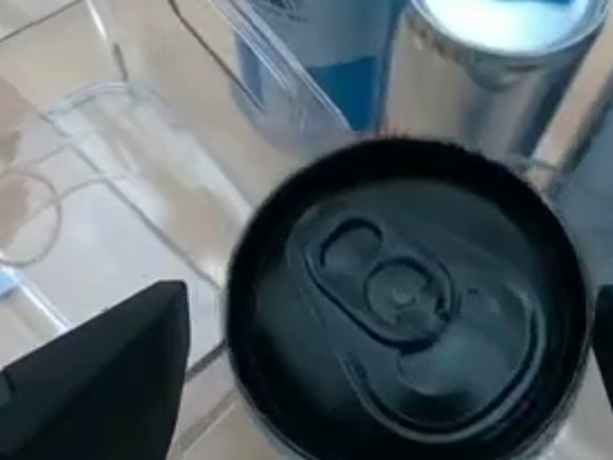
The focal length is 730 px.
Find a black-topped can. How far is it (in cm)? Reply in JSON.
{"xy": [406, 292], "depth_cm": 11.4}
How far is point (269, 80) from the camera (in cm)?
26.7
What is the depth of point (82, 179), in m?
0.298
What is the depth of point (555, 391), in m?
0.106
